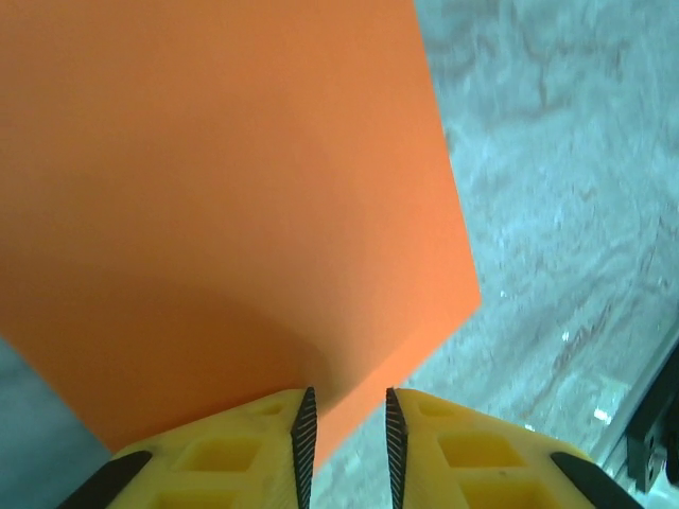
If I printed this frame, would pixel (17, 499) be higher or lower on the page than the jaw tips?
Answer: lower
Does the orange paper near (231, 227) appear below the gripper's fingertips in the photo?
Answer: no
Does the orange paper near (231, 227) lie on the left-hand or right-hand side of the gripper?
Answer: left
